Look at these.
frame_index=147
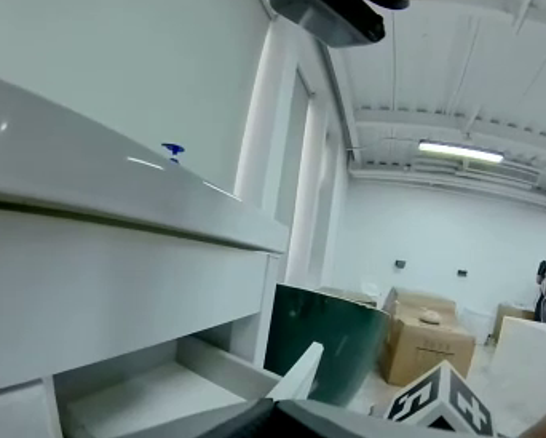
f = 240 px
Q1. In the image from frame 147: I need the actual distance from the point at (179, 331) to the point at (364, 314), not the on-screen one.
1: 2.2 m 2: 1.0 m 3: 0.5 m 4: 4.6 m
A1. 3

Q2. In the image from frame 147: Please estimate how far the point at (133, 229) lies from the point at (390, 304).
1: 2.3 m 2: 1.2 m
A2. 1

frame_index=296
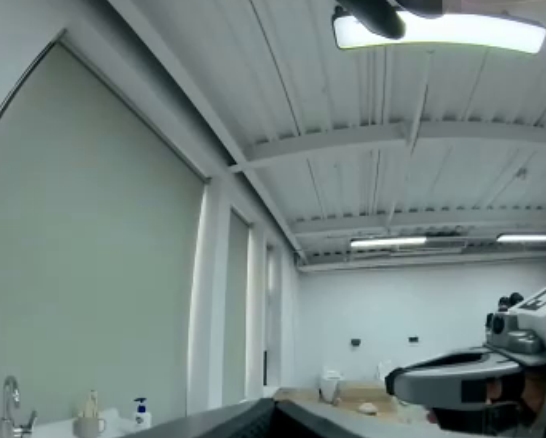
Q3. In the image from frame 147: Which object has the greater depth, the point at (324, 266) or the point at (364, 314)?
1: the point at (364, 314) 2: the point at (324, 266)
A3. 2

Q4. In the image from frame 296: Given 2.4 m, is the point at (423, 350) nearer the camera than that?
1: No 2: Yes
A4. 1

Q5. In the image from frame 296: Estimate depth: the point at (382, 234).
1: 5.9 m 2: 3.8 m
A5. 2

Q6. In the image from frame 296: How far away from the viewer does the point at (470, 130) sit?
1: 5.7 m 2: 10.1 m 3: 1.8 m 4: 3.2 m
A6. 3

